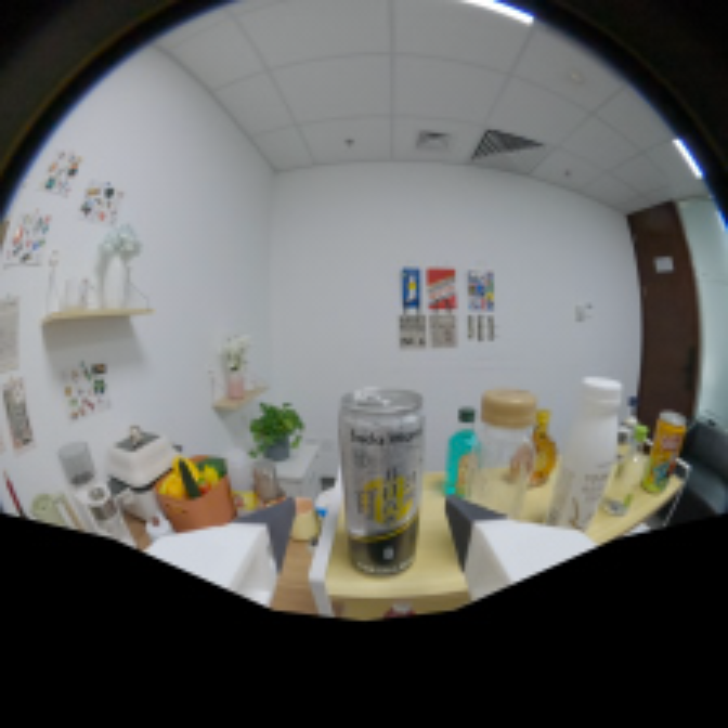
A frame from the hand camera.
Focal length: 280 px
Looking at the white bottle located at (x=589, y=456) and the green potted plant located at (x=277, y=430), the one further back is the green potted plant.
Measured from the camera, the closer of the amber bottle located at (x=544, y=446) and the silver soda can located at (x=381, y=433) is the silver soda can.
